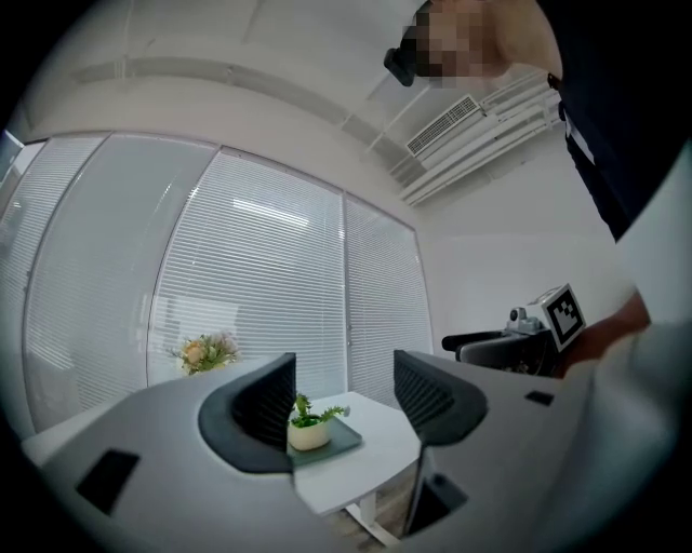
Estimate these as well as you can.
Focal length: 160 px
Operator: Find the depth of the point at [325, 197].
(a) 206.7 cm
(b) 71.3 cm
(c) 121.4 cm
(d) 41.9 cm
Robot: (c) 121.4 cm
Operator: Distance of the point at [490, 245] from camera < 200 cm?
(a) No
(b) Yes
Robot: (b) Yes
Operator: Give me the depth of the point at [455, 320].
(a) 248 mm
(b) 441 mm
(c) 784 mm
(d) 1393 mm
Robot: (d) 1393 mm
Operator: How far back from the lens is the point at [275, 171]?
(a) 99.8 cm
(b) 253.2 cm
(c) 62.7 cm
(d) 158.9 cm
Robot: (a) 99.8 cm
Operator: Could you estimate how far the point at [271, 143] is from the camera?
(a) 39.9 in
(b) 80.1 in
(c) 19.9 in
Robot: (a) 39.9 in
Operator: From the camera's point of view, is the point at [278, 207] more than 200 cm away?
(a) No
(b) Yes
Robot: (a) No
